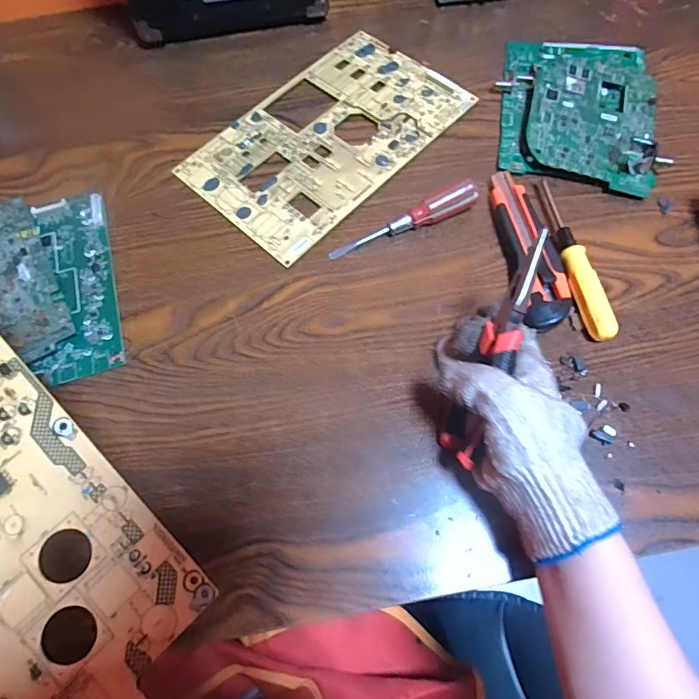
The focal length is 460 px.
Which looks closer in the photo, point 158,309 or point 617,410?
point 617,410

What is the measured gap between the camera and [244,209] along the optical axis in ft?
1.39

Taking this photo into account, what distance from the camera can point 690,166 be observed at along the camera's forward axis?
0.43m

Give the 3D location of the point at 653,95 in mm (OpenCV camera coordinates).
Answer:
(299, -250, 449)

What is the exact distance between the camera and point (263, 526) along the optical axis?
1.080ft

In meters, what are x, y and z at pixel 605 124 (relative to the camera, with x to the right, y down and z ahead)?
(0.244, -0.215, 0.436)

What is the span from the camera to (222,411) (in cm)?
35.8

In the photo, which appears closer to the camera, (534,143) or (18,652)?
(18,652)

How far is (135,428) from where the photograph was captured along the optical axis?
0.36m

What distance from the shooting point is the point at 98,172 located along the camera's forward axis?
445mm

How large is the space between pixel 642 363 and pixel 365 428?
22.5cm

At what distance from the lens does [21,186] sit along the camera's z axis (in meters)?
0.44

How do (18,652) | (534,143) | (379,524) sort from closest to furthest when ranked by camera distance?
(18,652)
(379,524)
(534,143)

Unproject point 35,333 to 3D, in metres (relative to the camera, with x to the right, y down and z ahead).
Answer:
(-0.257, -0.013, 0.373)

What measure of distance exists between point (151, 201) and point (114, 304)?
10.9 centimetres

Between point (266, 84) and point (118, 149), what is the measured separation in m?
0.17

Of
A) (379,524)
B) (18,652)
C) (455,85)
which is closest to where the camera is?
(18,652)

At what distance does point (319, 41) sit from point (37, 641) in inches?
22.57

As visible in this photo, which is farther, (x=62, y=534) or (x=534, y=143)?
(x=534, y=143)

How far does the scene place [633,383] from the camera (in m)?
0.35

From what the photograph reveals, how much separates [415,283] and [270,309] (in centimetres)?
12.7

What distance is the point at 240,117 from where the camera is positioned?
463 millimetres

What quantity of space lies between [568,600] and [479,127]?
413 millimetres
